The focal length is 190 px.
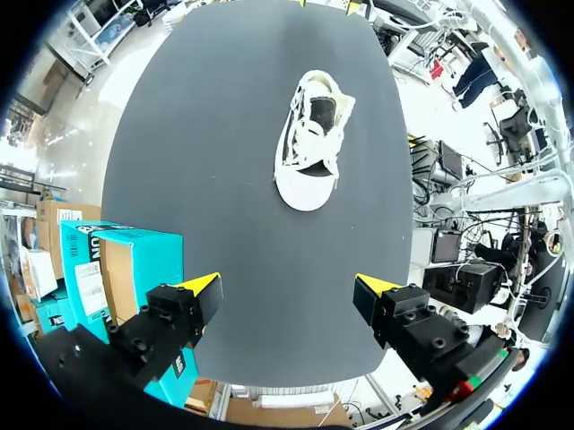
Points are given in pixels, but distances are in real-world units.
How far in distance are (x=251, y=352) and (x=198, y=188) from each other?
0.334 meters

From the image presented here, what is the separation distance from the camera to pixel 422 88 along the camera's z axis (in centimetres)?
127.1

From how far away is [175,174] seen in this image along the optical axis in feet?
0.993

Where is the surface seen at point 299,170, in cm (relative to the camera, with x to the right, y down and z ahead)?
(1.5, -5.8, 26.8)

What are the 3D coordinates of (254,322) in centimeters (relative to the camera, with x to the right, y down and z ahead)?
(-6.4, 20.6, 30.2)

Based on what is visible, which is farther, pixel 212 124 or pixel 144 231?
pixel 212 124

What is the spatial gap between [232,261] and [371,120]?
1.274ft

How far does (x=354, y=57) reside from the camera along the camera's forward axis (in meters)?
0.351

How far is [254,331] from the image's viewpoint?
30.1 cm

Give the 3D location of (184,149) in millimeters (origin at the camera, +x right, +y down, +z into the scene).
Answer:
(-197, -117, 306)

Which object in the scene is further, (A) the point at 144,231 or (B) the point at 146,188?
(B) the point at 146,188

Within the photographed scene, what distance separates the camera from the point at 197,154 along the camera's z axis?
0.308 metres

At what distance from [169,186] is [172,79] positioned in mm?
280

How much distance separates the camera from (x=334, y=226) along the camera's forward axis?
0.323 m

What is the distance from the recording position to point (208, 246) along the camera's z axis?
303 mm

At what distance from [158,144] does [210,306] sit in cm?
36.1

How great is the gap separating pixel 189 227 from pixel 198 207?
40 mm

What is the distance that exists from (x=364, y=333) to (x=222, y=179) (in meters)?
0.419

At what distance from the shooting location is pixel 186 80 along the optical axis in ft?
1.024

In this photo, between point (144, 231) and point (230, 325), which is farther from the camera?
point (230, 325)

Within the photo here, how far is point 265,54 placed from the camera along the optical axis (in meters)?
0.330
